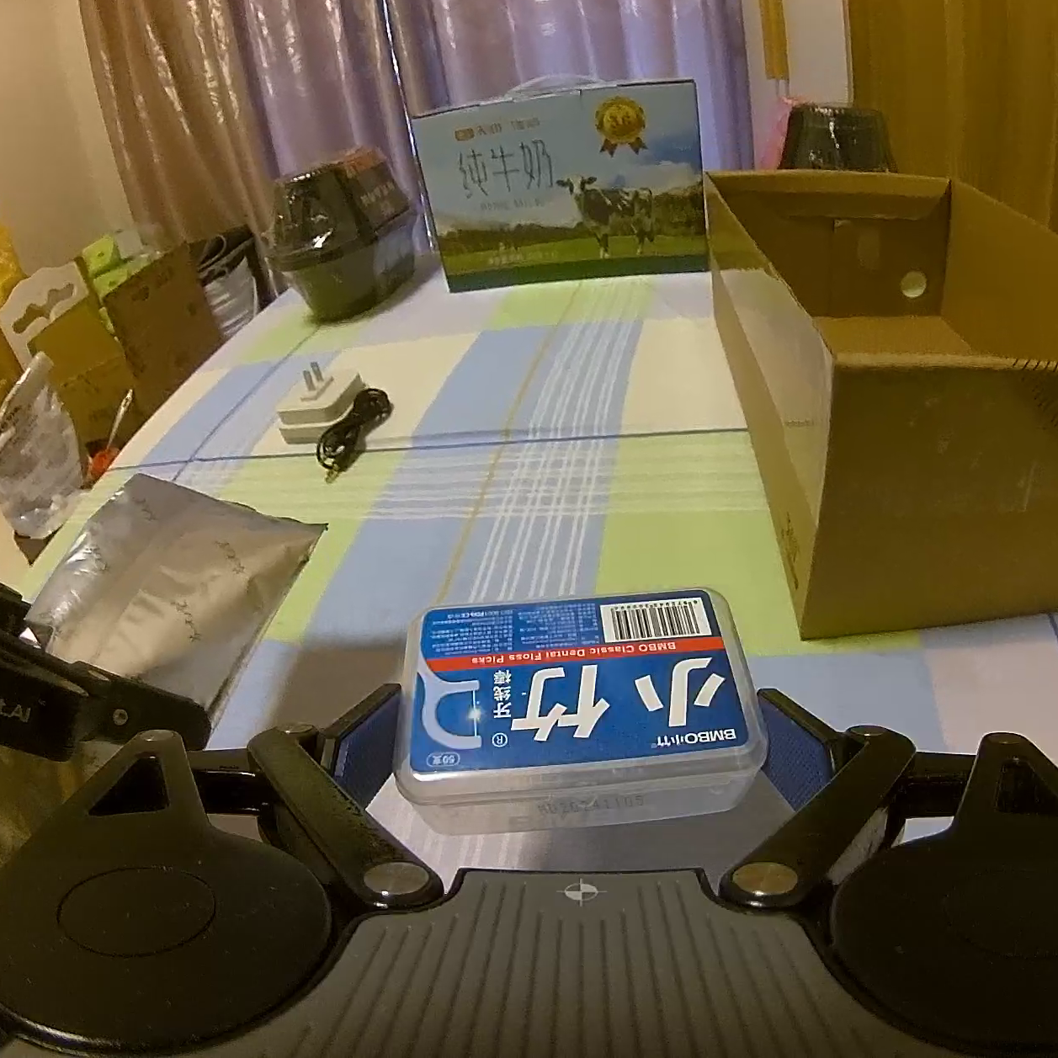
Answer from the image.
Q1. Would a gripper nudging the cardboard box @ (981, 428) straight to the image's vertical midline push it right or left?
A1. Left.

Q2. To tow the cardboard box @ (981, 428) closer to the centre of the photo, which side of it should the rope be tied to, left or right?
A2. Left.

